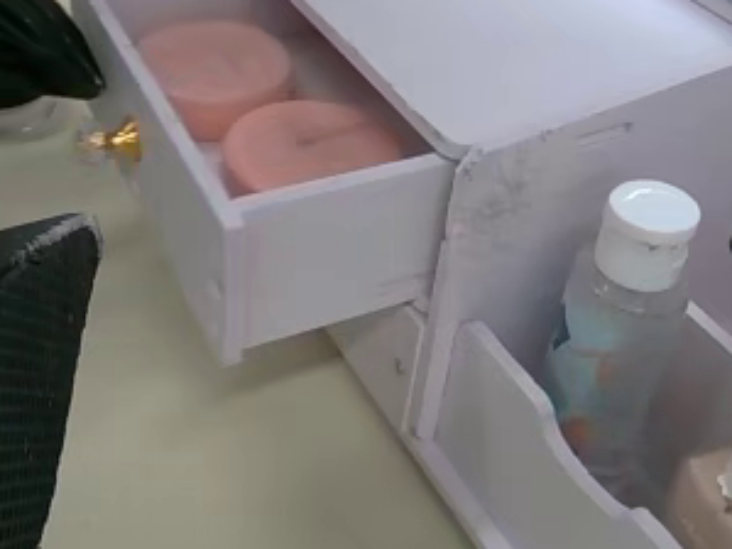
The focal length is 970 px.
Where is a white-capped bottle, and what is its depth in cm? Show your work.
Pixel: (625, 297)
Opposite edges: (557, 331), (671, 346)
Size in the image = √((671 − 557)² + (346 − 331)²) = 115 px
Actual size ≈ 3.0 cm
Distance = focal length × actual size ÷ size in the image = 970 × 3.0 ÷ 115 = 25.3 cm
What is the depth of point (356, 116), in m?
0.299
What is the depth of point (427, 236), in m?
0.260
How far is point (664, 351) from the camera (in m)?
0.241
